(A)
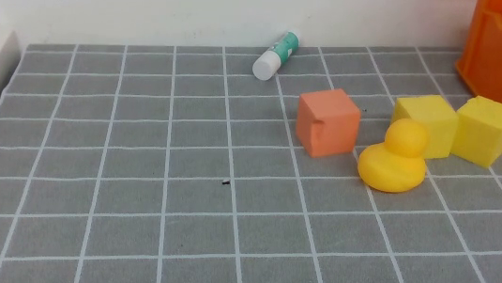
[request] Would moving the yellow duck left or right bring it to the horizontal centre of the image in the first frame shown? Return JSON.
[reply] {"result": "left"}
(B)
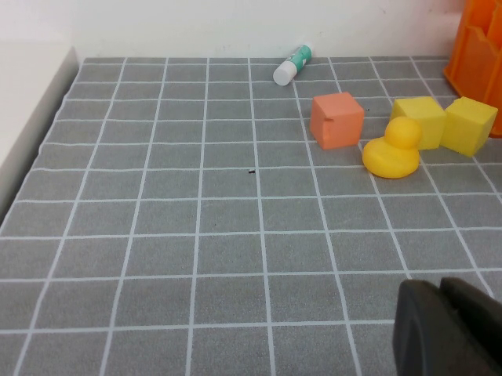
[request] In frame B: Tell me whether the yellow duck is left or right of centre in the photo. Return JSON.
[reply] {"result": "right"}
